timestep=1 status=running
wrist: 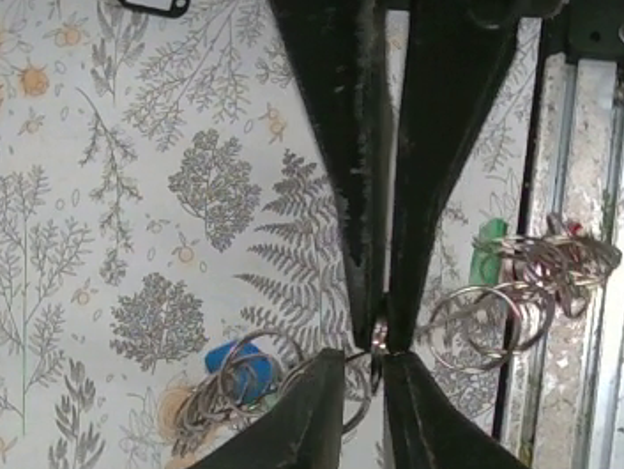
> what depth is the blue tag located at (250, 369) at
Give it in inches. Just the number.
16.3
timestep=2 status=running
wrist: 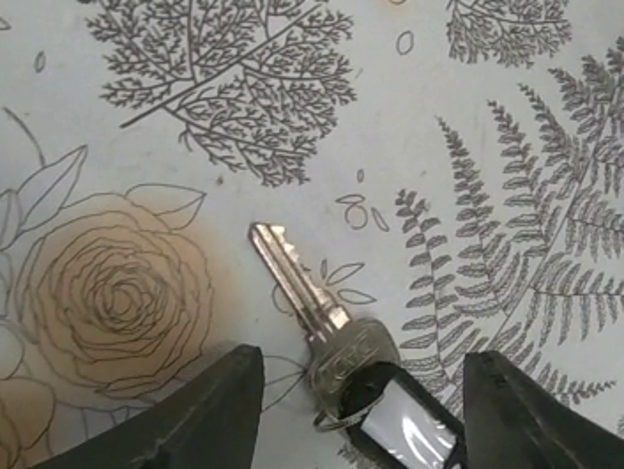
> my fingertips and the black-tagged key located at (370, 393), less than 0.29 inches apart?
no
